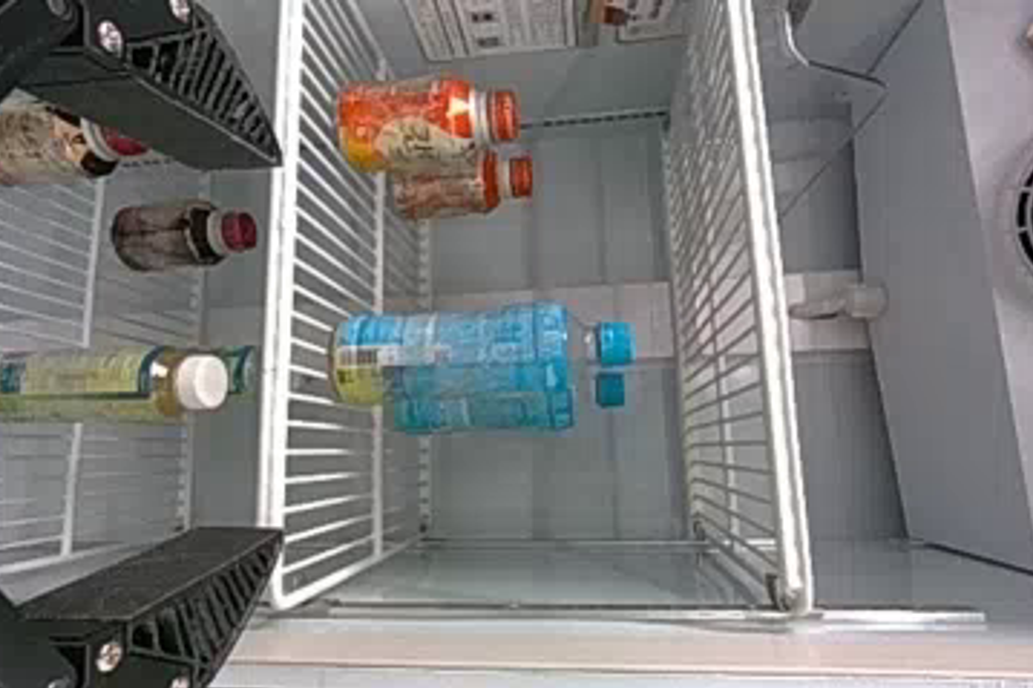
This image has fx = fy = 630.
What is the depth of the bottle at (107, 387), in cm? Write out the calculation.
Physical size ~ 5.0 cm
Endpoints: (107, 352), (107, 418)
Size in pixels = 418 - 352 = 66 px
Depth = focal length * physical size / size in pixels = 630 * 5.0 / 66 = 47.7 cm
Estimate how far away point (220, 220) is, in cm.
60.1
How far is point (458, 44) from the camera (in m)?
0.58
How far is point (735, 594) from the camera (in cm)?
39.0
